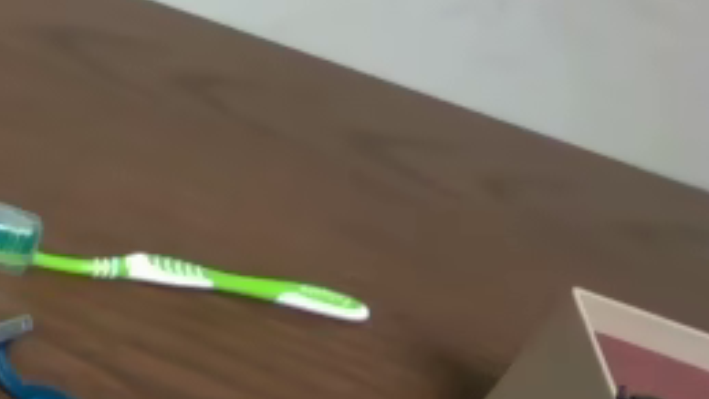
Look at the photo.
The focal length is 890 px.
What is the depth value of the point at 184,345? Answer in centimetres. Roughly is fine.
35 centimetres.

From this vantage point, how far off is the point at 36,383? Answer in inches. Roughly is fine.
12 inches.

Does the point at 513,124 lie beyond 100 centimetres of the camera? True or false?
False.

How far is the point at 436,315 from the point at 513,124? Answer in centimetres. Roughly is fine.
27 centimetres.

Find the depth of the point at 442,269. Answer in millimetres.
483 millimetres.

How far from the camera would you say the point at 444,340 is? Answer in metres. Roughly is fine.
0.43 metres.

